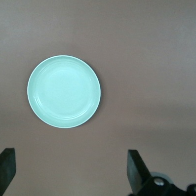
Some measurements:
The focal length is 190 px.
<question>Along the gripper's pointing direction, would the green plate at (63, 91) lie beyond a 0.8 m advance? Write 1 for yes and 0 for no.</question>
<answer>0</answer>
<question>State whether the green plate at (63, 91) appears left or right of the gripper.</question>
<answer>left</answer>
